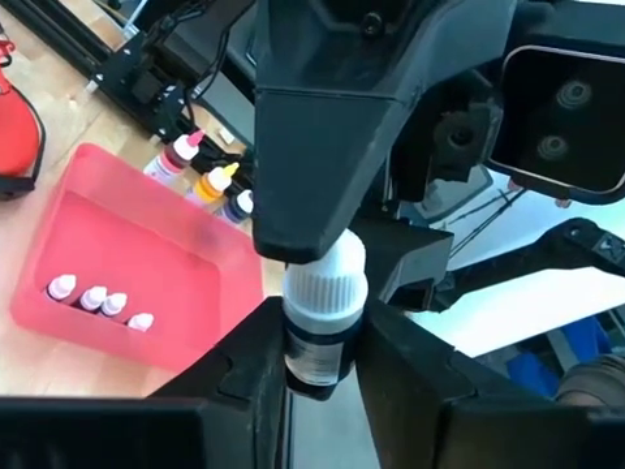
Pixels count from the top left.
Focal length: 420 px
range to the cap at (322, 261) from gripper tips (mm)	33
